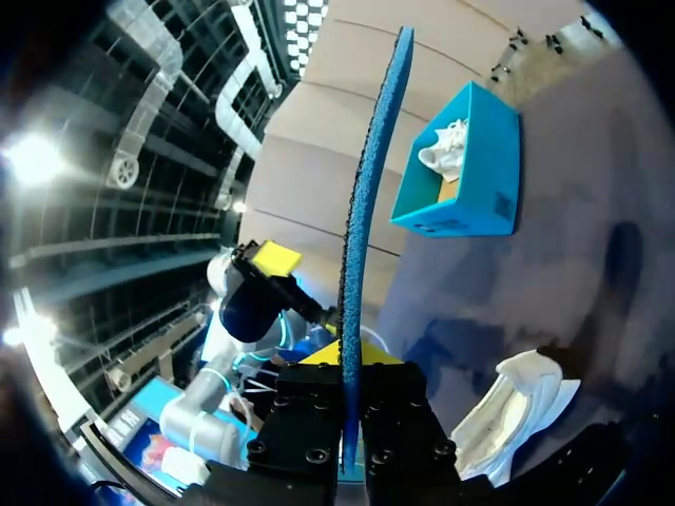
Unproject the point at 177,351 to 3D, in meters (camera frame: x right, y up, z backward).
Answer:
(-4.497, -2.370, -4.032)

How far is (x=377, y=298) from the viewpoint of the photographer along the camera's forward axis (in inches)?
83.61

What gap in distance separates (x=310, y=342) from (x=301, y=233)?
3.640ft

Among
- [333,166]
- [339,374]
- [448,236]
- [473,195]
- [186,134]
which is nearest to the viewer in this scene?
[339,374]

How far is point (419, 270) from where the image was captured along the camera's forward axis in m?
0.689

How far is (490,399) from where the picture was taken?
18.2 centimetres

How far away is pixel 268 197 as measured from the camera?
1775 millimetres

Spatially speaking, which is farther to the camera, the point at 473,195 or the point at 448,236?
the point at 448,236

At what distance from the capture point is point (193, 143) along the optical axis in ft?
10.627

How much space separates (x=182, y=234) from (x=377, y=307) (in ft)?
15.689

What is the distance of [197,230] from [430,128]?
592.0 centimetres

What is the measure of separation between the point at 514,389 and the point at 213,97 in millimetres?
5202

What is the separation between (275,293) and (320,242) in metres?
1.687

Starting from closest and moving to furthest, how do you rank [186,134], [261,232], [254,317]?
[254,317]
[261,232]
[186,134]

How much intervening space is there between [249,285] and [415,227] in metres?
0.477

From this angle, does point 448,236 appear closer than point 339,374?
No

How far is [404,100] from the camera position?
172.0 centimetres

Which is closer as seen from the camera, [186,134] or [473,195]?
[473,195]

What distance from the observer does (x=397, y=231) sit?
189.2cm

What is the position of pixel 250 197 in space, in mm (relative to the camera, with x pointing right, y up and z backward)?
(-903, 549, -1770)

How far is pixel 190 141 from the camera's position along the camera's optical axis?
3.124 m

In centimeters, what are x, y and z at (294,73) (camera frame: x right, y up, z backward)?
(-151.4, 490.3, -415.9)

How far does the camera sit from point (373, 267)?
2015 mm
